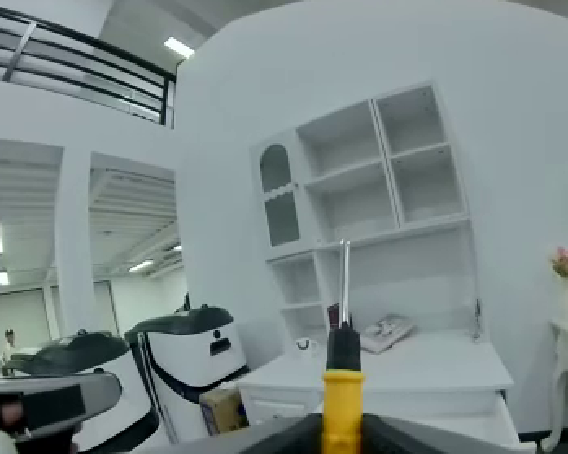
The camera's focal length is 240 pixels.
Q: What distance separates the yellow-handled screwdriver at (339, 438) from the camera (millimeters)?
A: Roughly 77 millimeters
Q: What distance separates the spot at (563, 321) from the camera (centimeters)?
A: Roughly 59.0 centimeters
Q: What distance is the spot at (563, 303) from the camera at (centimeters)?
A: Roughly 61.2 centimeters
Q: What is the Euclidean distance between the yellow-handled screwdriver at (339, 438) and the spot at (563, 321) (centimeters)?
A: Roughly 133.3 centimeters
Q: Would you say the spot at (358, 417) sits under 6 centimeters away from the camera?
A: No
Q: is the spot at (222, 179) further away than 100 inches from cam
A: No
